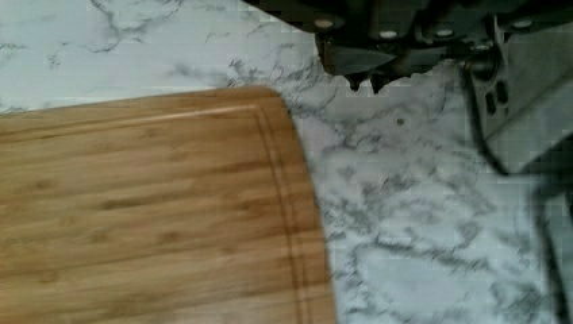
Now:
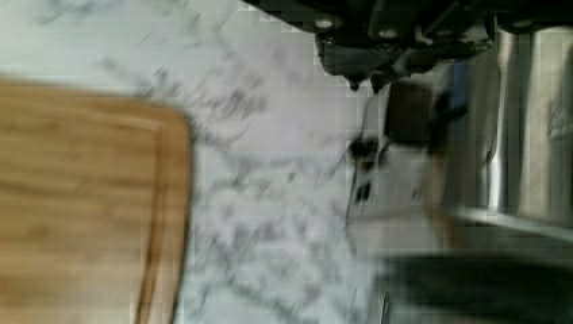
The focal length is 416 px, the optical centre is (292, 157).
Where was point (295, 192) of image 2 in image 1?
[408, 135]
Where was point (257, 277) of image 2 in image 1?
[403, 230]
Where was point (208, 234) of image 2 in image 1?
[336, 200]
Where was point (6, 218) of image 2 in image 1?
[131, 233]
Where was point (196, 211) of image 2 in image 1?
[317, 180]
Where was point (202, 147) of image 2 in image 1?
[299, 119]
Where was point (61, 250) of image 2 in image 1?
[197, 250]
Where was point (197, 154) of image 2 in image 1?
[298, 126]
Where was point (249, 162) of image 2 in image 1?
[351, 122]
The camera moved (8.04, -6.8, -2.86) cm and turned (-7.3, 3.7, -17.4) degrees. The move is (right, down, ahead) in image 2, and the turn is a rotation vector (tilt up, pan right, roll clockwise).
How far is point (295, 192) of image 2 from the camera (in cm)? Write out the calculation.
In image 1: (408, 135)
Lens distortion: small
Without the rotation = (408, 135) rotated by (7.3, -3.7, 17.4) degrees = (390, 115)
Disparity in x = 390 − 295 = 95 px
Pixels from centre = 390 − 292 = 98 px
Depth = (focal length × move right − pixels from centre × move ahead) / disparity = (416 × 8.04 − 98 × (-2.86)) / 95 = (3344.64 − (-280.28)) / 95 = 3624.92 / 95 = 38.2 cm
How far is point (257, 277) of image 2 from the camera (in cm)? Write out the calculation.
In image 1: (403, 230)
Lens distortion: small
Without the rotation = (403, 230) rotated by (7.3, -3.7, 17.4) degrees = (355, 201)
Disparity in x = 355 − 257 = 98 px
Pixels from centre = 355 − 292 = 63 px
Depth = (focal length × move right − pixels from centre × move ahead) / disparity = (416 × 8.04 − 63 × (-2.86)) / 98 = (3344.64 − (-180.18)) / 98 = 3524.82 / 98 = 36.0 cm
